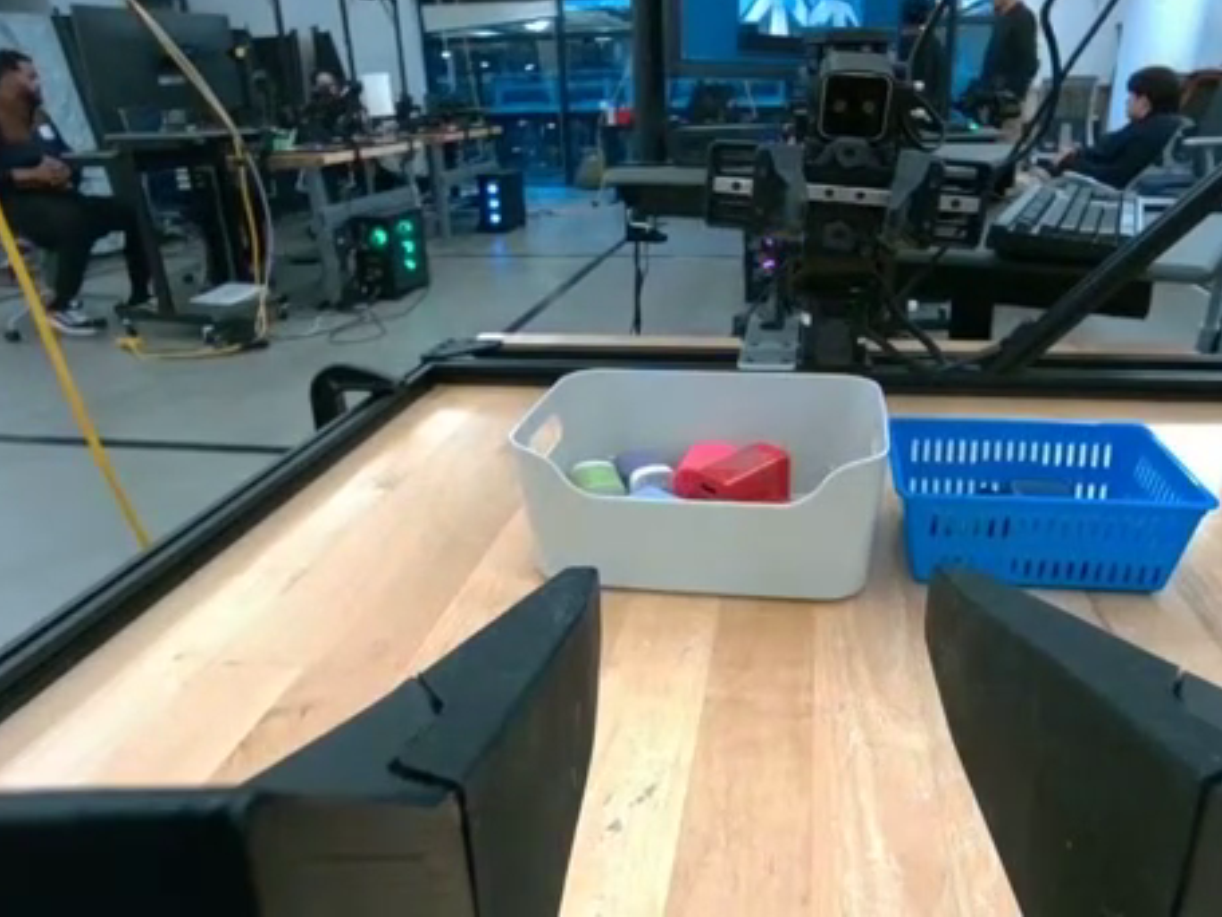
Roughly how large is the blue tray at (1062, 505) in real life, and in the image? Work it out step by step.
Real span ≈ 14.2 cm
Opposite edges: (904, 500), (1209, 510)
Apparent span = sqrt((1209 - 904)^2 + (510 - 500)^2) = 305 px
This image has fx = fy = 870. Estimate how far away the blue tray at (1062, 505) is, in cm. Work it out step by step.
Depth = focal length * real span / apparent span = 870 * 14.2 / 305 = 40.5 cm
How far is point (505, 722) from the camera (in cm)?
6.7
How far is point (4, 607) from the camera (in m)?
2.010
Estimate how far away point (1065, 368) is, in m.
0.758
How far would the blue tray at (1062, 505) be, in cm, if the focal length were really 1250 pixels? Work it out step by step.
Depth = focal length * real span / apparent span = 1250 * 14.2 / 305 = 58.2 cm
